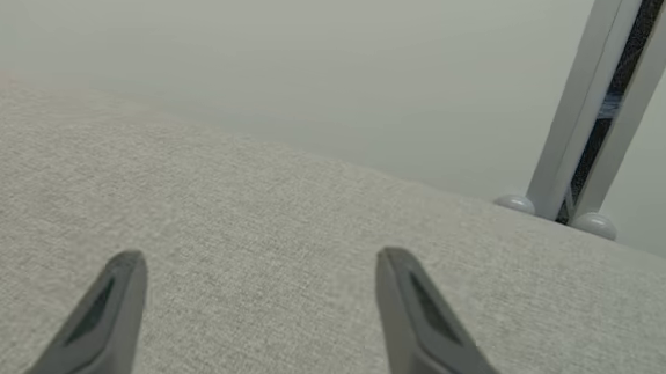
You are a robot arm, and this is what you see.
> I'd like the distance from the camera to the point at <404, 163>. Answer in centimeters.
59.0
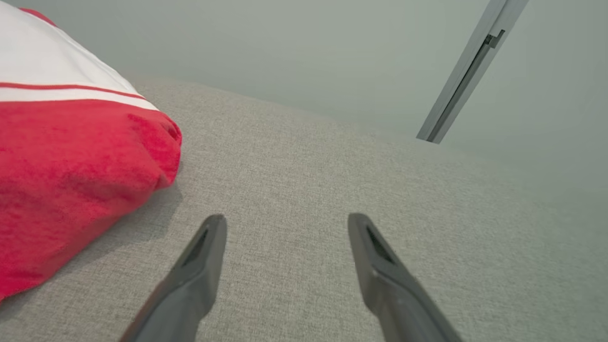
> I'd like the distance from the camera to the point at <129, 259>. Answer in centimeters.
17.4
